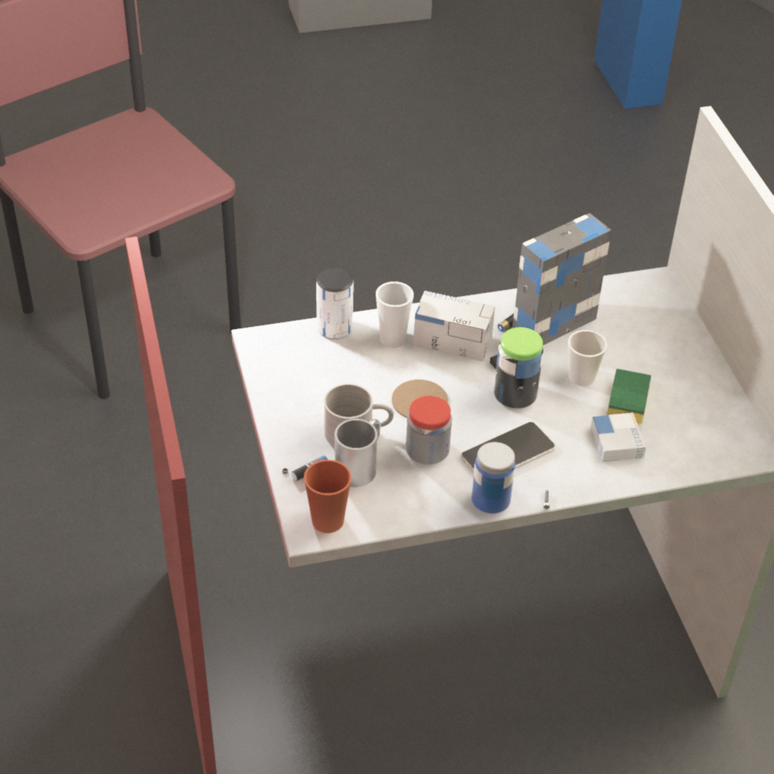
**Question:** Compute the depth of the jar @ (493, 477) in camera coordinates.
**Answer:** 7.8 feet.

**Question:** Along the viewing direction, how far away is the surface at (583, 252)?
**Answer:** 8.6 feet.

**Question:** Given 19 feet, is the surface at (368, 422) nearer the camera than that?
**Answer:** Yes.

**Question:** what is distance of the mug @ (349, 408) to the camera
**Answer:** 8.4 feet.

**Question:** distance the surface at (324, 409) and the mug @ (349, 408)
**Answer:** 0.3 feet.

